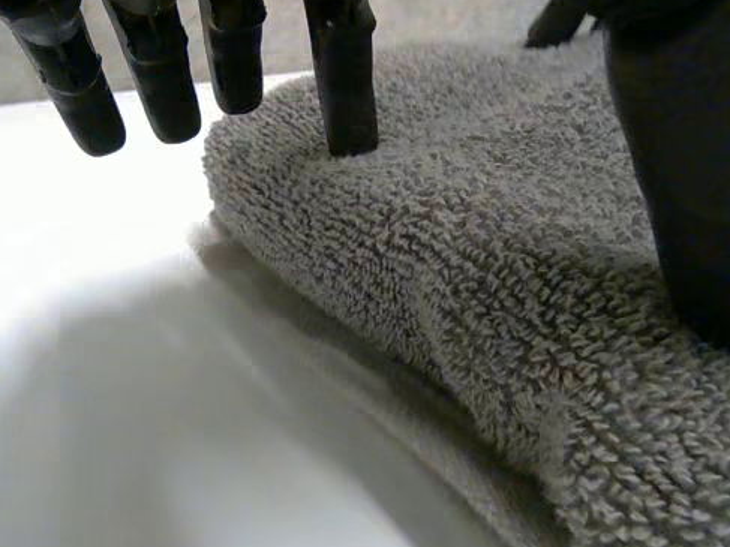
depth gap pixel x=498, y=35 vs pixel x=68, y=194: 53.1cm
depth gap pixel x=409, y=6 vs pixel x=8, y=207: 43.3cm
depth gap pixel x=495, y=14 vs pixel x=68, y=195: 51.6cm
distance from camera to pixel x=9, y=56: 55.0cm
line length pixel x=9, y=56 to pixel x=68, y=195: 25.3cm
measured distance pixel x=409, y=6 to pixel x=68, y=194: 57.9cm
